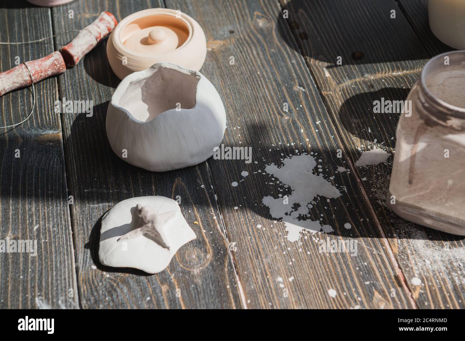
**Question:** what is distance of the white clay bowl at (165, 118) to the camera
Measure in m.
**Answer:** Close to 0.60 m.

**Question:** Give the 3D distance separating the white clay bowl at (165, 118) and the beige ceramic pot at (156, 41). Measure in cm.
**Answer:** Roughly 13 cm.

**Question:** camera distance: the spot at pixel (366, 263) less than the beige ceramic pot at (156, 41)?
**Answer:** Yes.

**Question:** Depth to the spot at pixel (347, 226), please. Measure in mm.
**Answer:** The spot at pixel (347, 226) sits about 606 mm away.

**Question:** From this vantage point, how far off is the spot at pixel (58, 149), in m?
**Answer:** 0.66 m, roughly.

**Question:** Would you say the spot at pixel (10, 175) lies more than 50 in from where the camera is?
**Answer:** No.

